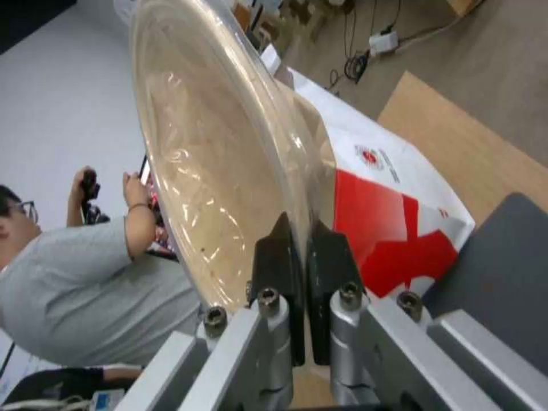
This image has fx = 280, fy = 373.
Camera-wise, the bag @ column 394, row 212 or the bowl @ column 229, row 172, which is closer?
the bowl
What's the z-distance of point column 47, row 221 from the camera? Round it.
approximately 265 cm
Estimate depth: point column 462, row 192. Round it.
approximately 40 cm
